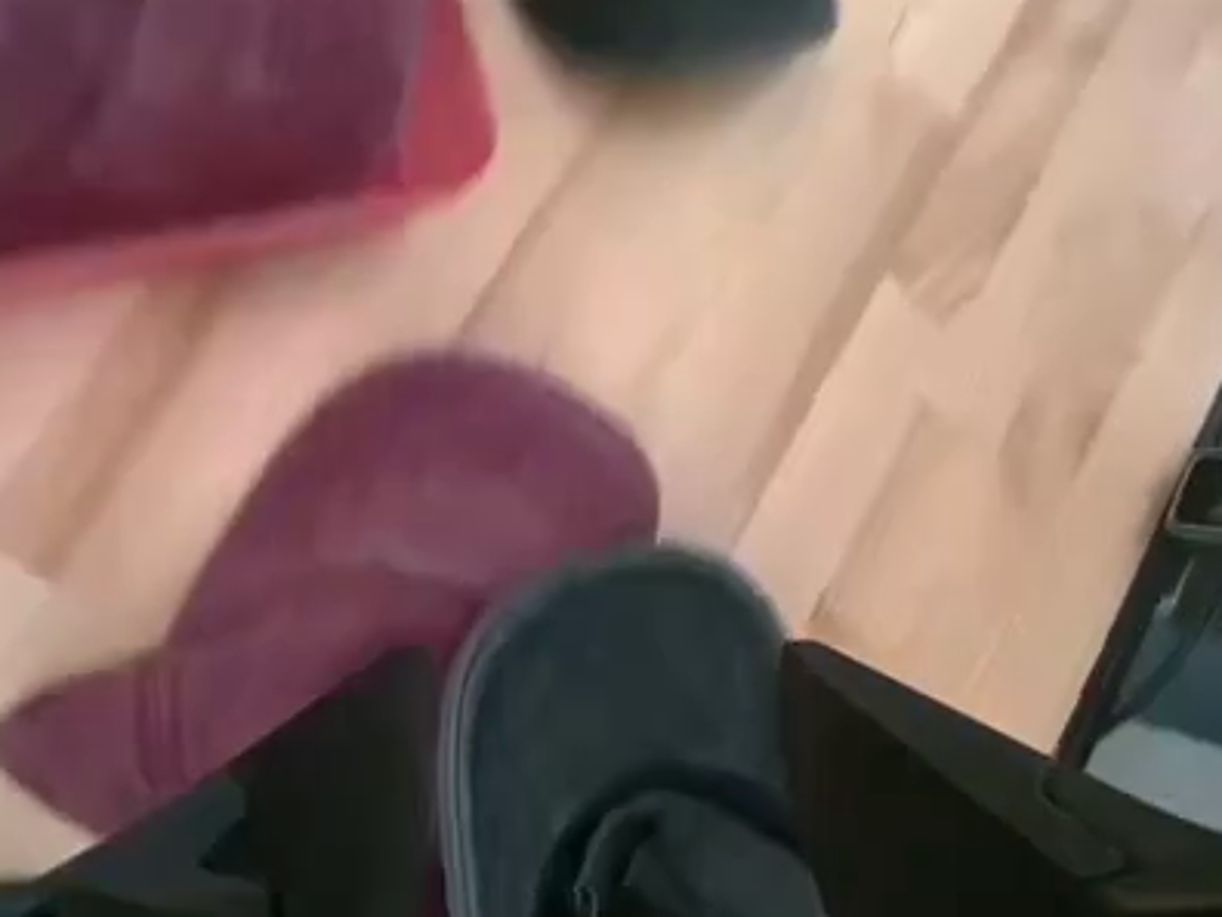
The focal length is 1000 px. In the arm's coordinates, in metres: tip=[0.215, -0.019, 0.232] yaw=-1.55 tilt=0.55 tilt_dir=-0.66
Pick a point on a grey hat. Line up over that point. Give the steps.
Grey hat: at (631, 890)
Where the gripper would land: (321, 630)
Error right in the picture ≈ 0.112 m
Error up in the picture ≈ -0.093 m
Picture right, in the arm's axes = (cos(yaw), sin(yaw)) = (cos(-1.55), sin(-1.55)) = (0.021, -1.000)
Picture up, in the arm's axes = (-sin(yaw), cos(yaw)) = (1.000, 0.021)
Move = error right × picture right + error up × picture up = 0.112 × (0.021, -1.000) + (-0.093) × (1.000, 0.021) = (-0.091, -0.114) m
New position = tip + move = (0.215, -0.019) + (-0.091, -0.114) = (0.124, -0.133) m
Length of the move = √((-0.091)² + (-0.114)²) = 0.146 m
Lined up to begin with (within 0.02 m)? 0.146 ≥ 0.02, so no
